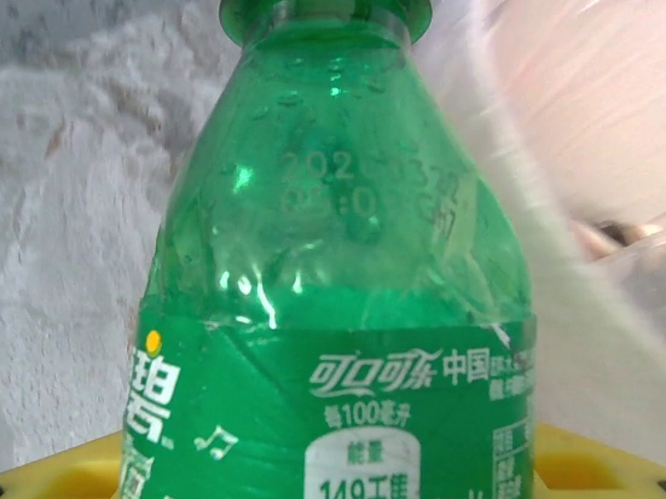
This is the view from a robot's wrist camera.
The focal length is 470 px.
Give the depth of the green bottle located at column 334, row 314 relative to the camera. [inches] 2.1 inches
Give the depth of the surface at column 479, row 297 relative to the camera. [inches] 2.4 inches
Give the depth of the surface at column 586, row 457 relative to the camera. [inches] 2.8 inches
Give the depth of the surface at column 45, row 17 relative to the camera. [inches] 20.6 inches
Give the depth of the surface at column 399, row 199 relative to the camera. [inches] 2.5 inches
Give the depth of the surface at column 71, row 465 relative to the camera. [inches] 2.7 inches
